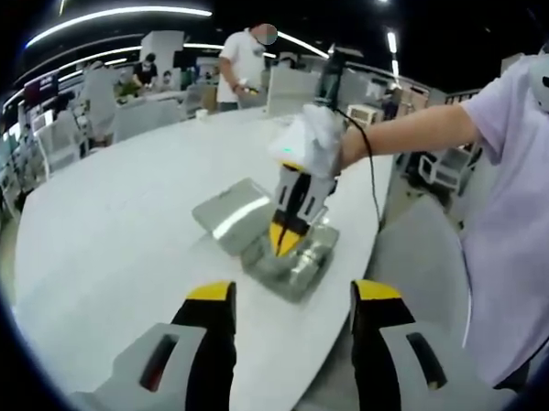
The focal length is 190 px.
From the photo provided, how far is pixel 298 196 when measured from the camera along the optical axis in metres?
0.275

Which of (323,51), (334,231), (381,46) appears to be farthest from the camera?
(323,51)

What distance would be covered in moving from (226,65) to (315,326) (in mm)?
1728

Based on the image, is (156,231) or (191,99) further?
(191,99)

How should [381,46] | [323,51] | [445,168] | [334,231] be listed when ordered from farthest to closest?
[323,51] → [381,46] → [445,168] → [334,231]

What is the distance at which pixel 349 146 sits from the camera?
0.247m

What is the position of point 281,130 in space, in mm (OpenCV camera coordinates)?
(37, -420, 1035)

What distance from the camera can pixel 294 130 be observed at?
0.652ft

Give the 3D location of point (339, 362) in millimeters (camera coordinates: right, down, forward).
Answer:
(90, 237, 207)

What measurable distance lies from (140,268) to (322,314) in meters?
0.334

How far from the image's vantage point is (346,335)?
0.253 m

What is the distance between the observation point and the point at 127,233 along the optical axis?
346 mm

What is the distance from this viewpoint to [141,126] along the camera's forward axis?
2.941 ft

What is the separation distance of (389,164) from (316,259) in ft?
2.652

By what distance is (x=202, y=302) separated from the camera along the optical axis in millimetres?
83

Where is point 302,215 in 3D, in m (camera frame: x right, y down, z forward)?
(0.037, 0.013, 0.255)

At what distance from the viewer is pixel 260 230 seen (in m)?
0.357

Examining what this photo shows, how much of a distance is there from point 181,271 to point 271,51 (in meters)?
5.902

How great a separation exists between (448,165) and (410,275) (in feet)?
7.156

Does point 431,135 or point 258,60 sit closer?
point 431,135

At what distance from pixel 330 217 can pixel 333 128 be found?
0.320 m

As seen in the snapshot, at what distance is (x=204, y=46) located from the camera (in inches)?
134.16

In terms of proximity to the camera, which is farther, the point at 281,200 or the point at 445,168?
the point at 445,168
